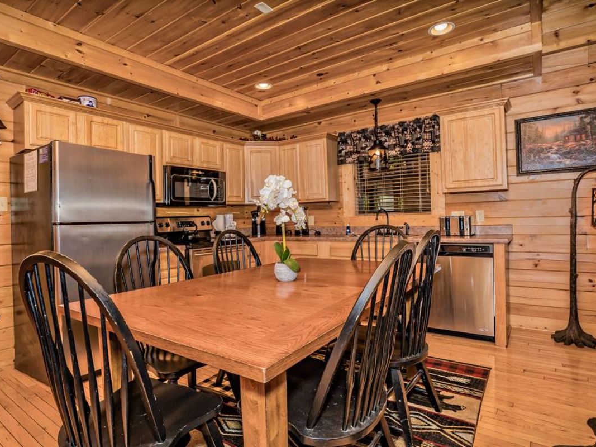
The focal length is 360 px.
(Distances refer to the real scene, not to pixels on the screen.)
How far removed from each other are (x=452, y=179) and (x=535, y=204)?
753 mm

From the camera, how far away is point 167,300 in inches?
57.4

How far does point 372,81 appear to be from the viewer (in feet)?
11.7

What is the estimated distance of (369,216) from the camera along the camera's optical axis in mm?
4262

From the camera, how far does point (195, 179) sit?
3.89m

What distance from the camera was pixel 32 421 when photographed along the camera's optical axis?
2.03 m

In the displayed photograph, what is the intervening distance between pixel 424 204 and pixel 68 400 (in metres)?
3.62

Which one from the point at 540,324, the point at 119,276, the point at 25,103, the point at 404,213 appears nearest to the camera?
the point at 119,276

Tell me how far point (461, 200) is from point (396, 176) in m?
0.77

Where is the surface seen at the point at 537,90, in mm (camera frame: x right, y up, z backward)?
(2194, 1217, -3249)

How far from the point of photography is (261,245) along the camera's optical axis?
4301mm

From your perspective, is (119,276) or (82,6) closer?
(119,276)

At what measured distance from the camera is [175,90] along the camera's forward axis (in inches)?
136

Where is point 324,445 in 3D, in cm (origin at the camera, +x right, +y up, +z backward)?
(8, -64, -103)

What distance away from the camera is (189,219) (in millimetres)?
3889

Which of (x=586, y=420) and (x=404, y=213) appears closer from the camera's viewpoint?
(x=586, y=420)

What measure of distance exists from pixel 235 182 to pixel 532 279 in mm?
3337

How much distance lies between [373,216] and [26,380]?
3.51 m

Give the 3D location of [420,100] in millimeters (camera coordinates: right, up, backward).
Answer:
(1339, 1342, -3887)

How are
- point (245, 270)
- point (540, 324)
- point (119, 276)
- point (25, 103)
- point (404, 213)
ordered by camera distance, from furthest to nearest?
point (404, 213) → point (540, 324) → point (25, 103) → point (245, 270) → point (119, 276)

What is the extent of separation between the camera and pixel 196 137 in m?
3.98

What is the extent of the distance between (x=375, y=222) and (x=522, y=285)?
62.7 inches
